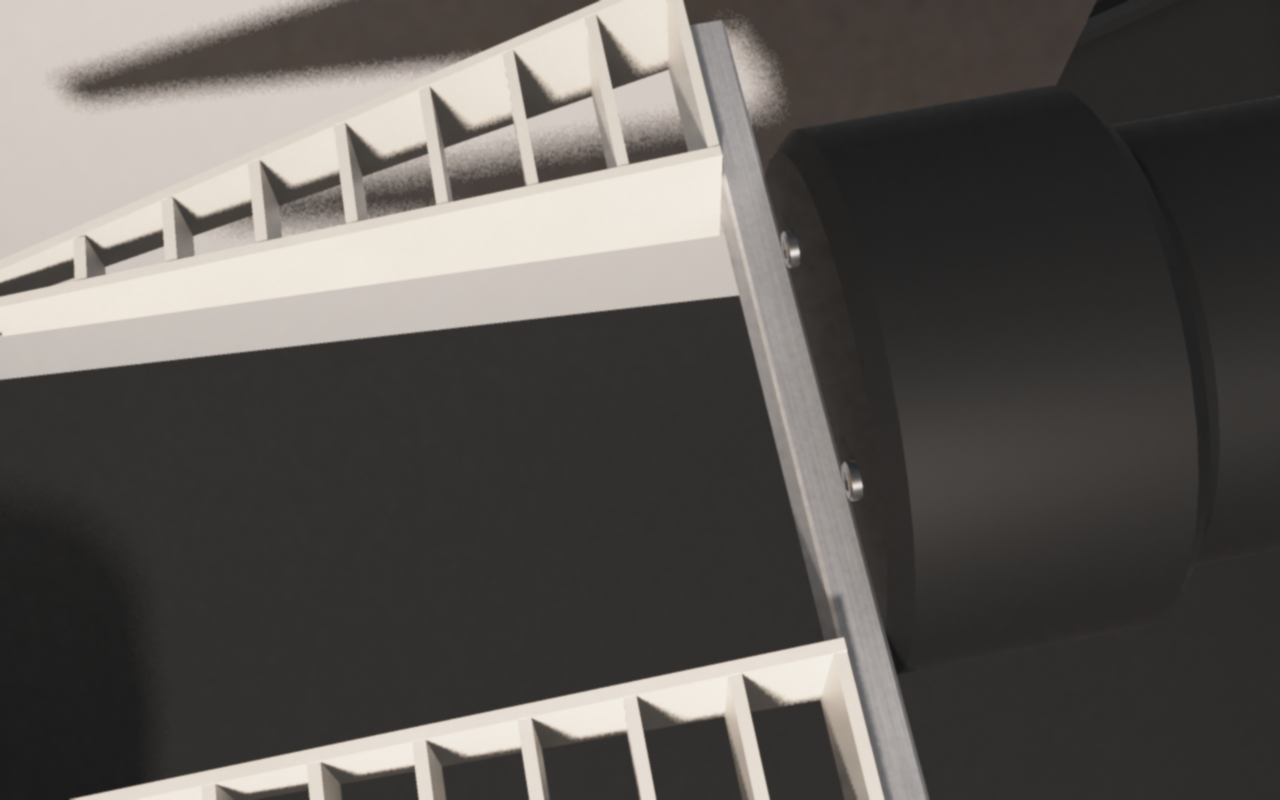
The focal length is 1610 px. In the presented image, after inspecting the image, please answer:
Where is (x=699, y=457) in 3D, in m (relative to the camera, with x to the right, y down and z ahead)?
(0.016, 0.015, 0.427)

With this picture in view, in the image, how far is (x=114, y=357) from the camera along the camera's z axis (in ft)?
1.41

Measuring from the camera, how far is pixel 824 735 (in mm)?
402

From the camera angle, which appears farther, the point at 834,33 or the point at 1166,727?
the point at 1166,727

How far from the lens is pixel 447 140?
0.813 ft

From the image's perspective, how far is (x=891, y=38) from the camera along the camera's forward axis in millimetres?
327

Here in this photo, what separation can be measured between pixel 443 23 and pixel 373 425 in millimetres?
153

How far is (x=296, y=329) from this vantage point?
427 millimetres

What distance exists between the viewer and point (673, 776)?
0.40 meters

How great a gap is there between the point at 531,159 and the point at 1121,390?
0.292 feet

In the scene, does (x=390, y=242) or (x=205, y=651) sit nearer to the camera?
(x=390, y=242)

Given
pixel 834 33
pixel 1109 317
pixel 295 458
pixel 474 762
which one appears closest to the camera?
pixel 1109 317

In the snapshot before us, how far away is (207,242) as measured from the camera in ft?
1.23

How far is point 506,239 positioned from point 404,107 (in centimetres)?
2.5

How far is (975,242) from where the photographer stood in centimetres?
18.7

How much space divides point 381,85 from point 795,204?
0.14m

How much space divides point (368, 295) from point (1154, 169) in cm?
25.0

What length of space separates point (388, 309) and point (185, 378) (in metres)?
0.06

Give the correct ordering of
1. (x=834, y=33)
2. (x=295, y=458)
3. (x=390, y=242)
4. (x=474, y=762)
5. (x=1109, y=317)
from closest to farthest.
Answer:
1. (x=1109, y=317)
2. (x=390, y=242)
3. (x=834, y=33)
4. (x=474, y=762)
5. (x=295, y=458)

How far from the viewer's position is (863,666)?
0.647ft

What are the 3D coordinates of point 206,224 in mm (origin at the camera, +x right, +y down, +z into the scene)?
(-64, -26, 239)

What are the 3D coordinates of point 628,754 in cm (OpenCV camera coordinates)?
(-0.3, 8.8, 40.1)
